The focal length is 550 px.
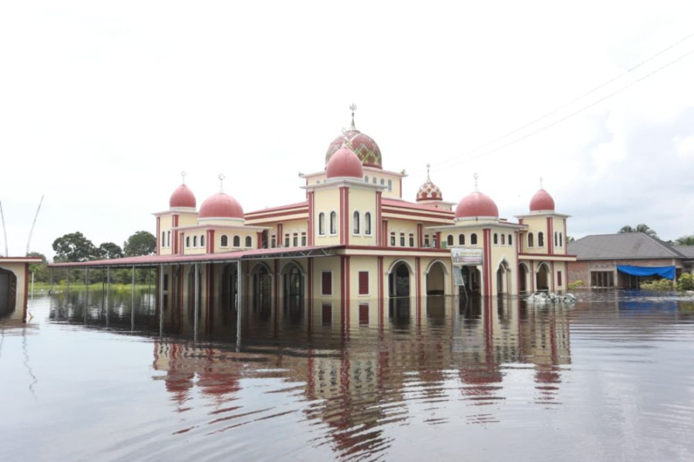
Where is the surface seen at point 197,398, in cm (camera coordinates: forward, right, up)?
(874, -239, -267)

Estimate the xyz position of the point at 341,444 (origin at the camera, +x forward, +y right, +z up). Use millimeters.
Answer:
(6406, -58, -2495)

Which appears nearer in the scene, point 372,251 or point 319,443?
point 319,443

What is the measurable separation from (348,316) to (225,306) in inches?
410

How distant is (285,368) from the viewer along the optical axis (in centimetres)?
1112

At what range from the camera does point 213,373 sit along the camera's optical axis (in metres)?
10.7

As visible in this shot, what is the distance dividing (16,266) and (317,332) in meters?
21.5

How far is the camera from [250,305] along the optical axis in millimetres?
30000

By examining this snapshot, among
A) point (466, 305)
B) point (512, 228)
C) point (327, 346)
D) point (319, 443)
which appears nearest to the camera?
point (319, 443)

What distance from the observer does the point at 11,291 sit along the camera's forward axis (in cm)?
3619

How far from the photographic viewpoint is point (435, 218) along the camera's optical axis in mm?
41375

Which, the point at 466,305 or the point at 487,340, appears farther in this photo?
the point at 466,305

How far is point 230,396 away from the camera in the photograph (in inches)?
347

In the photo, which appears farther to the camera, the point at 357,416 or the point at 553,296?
the point at 553,296

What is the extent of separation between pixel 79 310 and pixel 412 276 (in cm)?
1860

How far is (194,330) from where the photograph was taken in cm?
1800

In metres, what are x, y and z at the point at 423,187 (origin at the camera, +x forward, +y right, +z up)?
(48.81, 6.82, 3.87)

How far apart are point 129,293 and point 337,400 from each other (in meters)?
43.3

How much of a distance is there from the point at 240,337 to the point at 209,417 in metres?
8.61

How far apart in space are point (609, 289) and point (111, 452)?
156 ft

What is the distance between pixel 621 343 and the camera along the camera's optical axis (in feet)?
46.7

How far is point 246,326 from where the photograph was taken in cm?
1942

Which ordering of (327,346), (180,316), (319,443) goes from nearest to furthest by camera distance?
(319,443), (327,346), (180,316)
